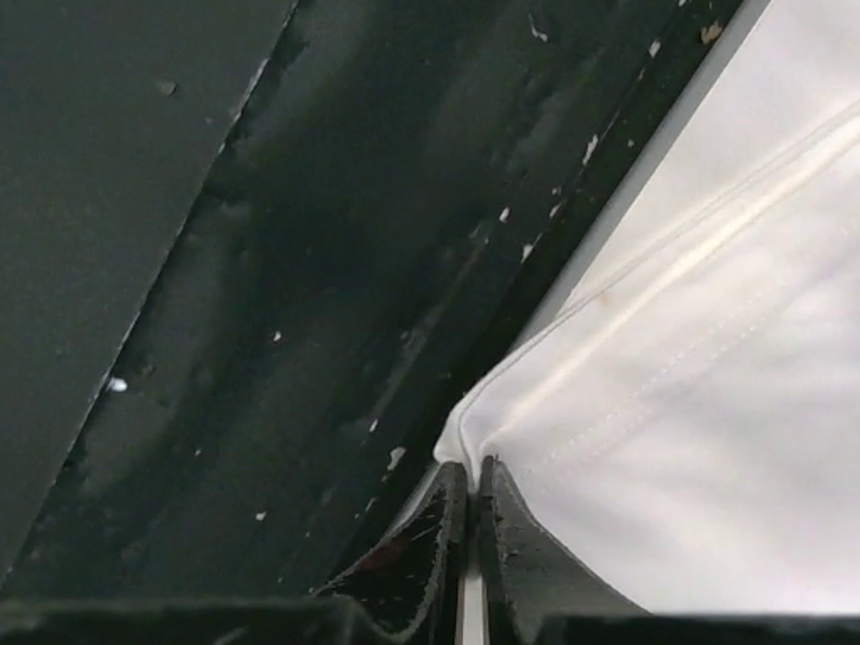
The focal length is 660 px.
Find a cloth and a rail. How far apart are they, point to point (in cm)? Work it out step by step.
Cloth: pixel (798, 368), depth: about 15.5 cm
Rail: pixel (375, 233), depth: about 13.1 cm
Offset across the image: about 9.8 cm
Depth offset = 15.5 - 13.1 = 2.4 cm
Straight-line distance = sqrt(offset across the image^2 + depth offset^2) = sqrt(9.8^2 + 2.4^2) = 10.1 cm
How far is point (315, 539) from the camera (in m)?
0.150
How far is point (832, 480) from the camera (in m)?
0.166
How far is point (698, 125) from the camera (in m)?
0.135
